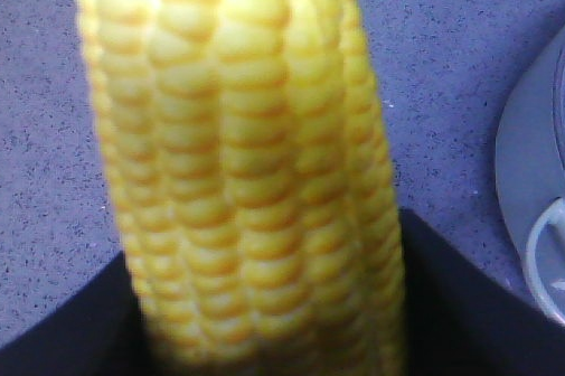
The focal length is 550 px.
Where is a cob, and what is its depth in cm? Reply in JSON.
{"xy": [234, 83], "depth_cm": 7.2}
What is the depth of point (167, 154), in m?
0.075
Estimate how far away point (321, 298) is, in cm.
8.1
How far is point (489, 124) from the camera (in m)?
0.416
